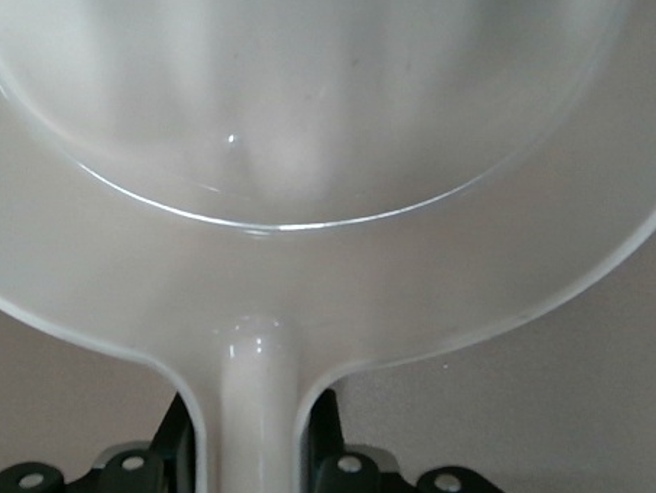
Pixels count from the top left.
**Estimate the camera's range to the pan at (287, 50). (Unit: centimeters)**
16.3 centimeters

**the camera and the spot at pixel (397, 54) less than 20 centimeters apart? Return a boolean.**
true

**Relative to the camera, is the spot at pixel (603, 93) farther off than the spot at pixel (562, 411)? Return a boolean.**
false

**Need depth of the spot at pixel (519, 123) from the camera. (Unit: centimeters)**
16.6 centimeters

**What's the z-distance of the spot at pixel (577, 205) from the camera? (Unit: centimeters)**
14.9 centimeters

